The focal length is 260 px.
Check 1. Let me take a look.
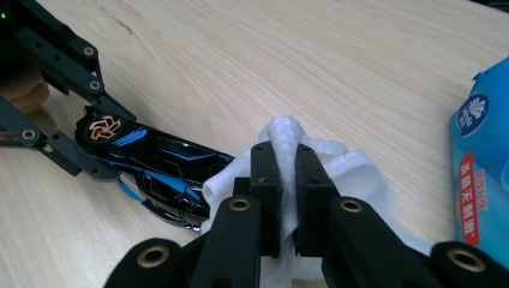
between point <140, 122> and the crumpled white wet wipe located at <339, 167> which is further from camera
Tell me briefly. Point <140, 122>, it's more distant.
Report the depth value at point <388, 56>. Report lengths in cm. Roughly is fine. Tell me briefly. Roughly 27cm.
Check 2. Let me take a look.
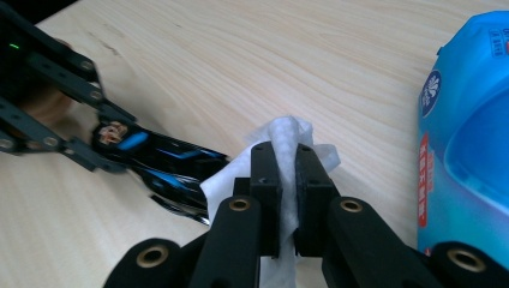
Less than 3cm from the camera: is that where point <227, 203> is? No
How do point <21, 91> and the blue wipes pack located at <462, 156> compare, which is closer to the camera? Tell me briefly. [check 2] The blue wipes pack located at <462, 156>.
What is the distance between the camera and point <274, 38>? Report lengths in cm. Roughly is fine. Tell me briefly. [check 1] The camera is 29cm from point <274, 38>.
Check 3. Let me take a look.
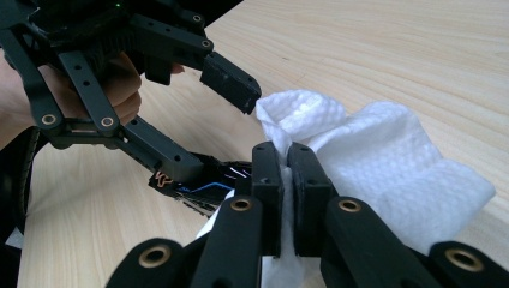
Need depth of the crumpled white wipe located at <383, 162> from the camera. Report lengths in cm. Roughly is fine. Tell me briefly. Around 10cm.
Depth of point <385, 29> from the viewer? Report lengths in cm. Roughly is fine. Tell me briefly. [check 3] Point <385, 29> sits about 26cm away.
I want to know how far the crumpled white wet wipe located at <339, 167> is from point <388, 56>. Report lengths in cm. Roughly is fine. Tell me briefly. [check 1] It's about 19cm.
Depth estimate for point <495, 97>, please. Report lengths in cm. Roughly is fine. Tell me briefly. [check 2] Roughly 13cm.
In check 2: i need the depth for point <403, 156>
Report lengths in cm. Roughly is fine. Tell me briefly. I'd estimate 19cm.
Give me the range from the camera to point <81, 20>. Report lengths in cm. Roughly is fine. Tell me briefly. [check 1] It's 33cm away.
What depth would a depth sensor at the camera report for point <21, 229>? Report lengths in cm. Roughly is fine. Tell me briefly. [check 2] Somewhere near 21cm.
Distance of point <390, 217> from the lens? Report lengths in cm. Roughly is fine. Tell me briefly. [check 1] I'd estimate 17cm.
